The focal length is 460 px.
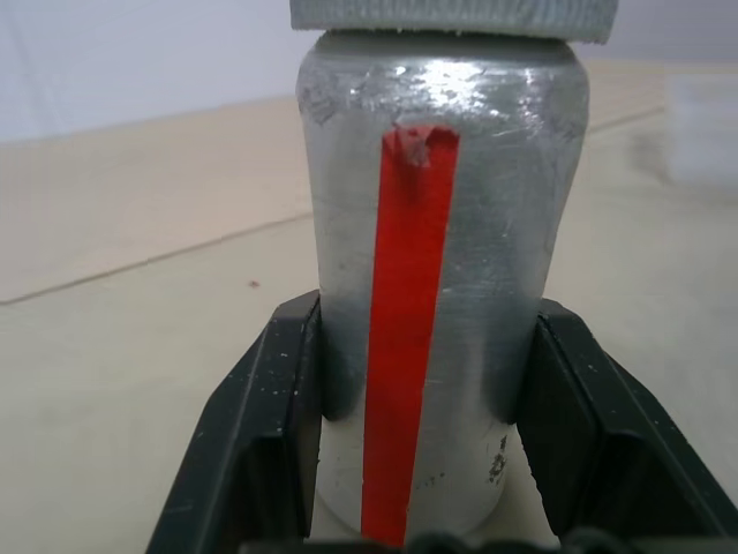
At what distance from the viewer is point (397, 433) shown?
0.075 meters

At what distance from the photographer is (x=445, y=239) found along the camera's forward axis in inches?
2.41

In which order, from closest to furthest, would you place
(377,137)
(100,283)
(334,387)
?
1. (377,137)
2. (334,387)
3. (100,283)

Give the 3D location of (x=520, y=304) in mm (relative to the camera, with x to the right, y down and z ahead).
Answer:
(23, 4, 70)

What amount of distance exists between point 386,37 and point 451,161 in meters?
0.019

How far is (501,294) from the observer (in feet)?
0.218

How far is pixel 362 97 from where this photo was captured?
0.060m

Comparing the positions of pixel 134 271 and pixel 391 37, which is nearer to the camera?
pixel 391 37

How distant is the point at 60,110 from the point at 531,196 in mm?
610

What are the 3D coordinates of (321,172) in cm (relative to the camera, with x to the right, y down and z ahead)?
(-0.7, -1.6, 6.7)

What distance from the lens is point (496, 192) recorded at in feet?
0.199

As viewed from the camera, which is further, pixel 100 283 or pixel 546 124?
pixel 100 283

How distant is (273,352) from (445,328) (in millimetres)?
27

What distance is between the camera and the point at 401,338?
0.067 m

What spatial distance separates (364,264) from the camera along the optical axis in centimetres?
6.5

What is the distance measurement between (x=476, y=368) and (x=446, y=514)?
36 mm

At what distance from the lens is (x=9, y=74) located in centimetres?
47.2

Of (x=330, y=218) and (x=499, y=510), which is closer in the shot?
(x=330, y=218)

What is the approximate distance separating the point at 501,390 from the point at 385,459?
0.90 inches

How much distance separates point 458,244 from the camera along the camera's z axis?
62mm

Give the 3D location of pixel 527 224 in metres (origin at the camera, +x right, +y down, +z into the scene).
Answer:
(0.022, -0.008, 0.064)

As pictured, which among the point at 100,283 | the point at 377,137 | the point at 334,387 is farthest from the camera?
the point at 100,283

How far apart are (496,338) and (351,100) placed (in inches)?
1.62
